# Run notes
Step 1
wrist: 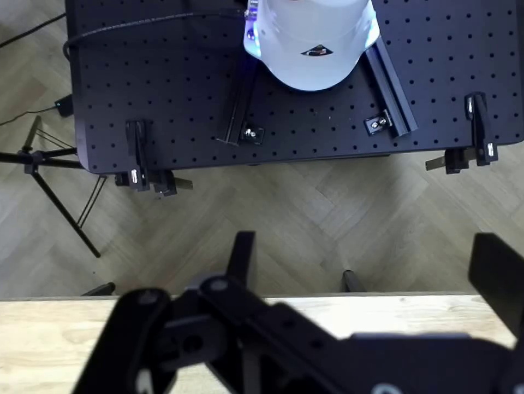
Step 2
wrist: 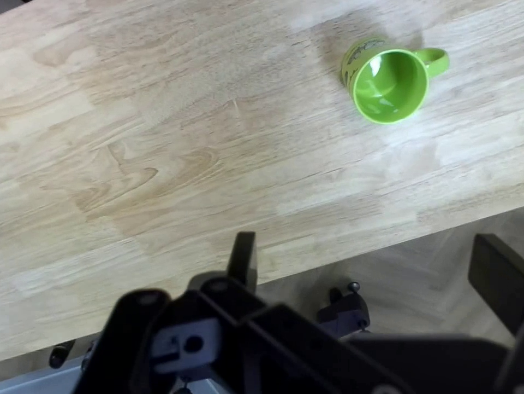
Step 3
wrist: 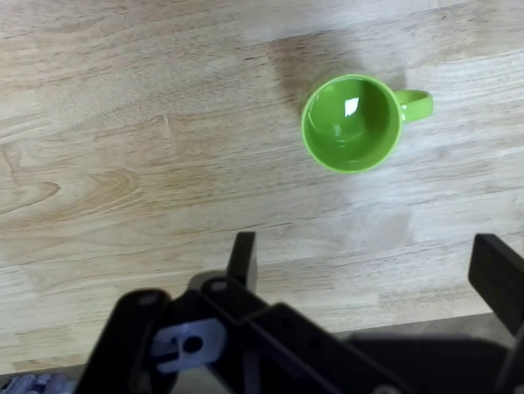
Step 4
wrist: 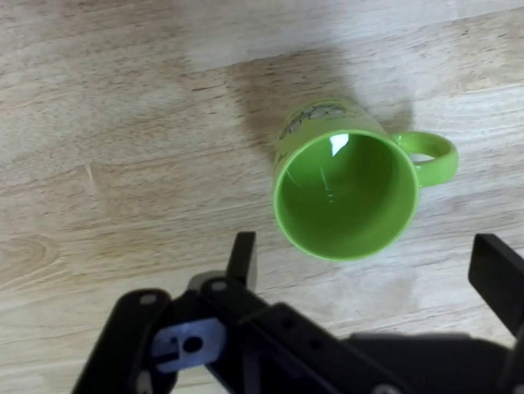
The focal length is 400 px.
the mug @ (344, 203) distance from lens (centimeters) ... 31
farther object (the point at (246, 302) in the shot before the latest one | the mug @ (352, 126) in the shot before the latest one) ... mug @ (352, 126) in the shot before the latest one
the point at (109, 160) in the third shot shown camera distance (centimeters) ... 47
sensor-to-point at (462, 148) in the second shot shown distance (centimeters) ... 58
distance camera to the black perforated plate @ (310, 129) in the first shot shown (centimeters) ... 67
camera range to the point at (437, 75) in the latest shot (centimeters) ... 29
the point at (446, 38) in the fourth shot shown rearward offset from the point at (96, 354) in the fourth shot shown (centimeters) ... 19
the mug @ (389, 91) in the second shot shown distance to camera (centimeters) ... 53
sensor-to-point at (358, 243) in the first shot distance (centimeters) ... 140
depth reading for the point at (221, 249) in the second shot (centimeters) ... 68
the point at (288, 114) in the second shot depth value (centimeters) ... 56
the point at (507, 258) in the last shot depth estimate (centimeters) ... 13
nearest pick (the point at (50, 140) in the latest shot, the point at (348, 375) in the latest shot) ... point at (348, 375) in the latest shot
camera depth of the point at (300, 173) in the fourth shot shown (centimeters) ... 32
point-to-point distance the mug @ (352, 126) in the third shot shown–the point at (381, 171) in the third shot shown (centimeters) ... 6
